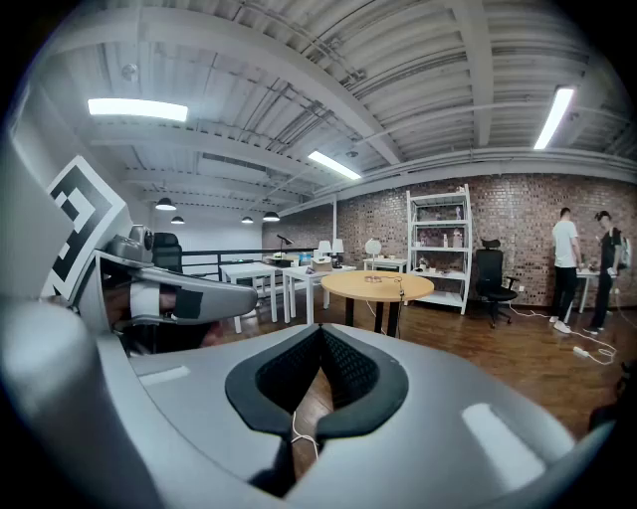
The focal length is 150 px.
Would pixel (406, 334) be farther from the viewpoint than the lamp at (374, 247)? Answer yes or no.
Yes

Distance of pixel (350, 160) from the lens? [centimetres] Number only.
310.5

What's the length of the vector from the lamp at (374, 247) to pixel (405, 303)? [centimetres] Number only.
188.9

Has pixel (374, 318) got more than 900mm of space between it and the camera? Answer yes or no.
Yes

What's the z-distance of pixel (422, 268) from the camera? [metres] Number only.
2.485

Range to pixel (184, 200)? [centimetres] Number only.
434.2

